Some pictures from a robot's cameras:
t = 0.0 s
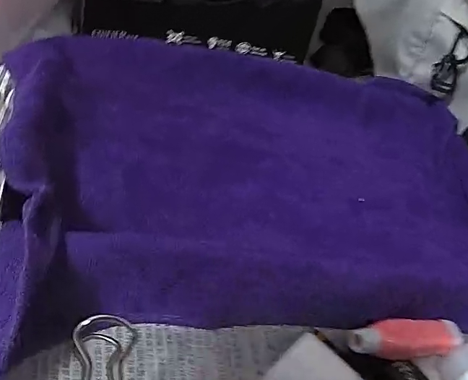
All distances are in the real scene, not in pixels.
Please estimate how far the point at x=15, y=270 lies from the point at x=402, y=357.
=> Looks like 15.7 centimetres.
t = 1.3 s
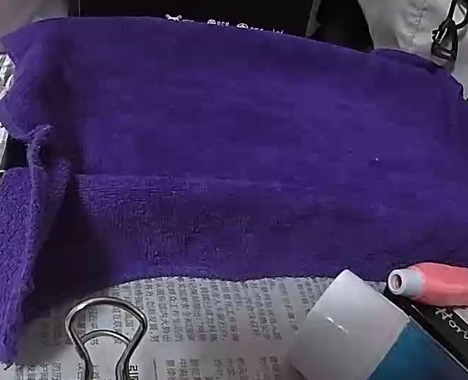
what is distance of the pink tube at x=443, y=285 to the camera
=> Maybe 16.0 centimetres.
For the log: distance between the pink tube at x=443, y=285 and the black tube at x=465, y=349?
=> ~2.6 centimetres
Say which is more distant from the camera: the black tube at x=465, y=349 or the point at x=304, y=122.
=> That would be the point at x=304, y=122.
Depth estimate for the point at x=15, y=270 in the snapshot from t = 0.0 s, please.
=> 12.1 centimetres.
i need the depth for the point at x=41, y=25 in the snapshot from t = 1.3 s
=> Roughly 26.3 centimetres from the viewpoint.
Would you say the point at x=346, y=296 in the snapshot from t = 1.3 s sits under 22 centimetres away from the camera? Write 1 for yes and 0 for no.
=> 1
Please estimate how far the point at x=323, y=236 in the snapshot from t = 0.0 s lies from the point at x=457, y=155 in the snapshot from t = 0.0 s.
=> Around 19.0 centimetres, point to point.
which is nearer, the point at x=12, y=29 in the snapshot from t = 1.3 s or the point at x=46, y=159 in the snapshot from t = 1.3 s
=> The point at x=46, y=159 in the snapshot from t = 1.3 s sits closer.
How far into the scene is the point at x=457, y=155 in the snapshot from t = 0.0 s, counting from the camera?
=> Roughly 34.4 centimetres.
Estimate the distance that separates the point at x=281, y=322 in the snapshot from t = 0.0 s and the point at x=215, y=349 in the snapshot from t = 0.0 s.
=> Approximately 3.2 centimetres.
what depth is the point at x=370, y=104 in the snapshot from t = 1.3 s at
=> Its depth is about 34.2 centimetres.
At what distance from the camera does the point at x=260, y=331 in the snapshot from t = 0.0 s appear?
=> Estimated at 18.0 centimetres.
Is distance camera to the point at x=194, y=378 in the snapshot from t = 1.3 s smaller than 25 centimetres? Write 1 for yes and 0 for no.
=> 1
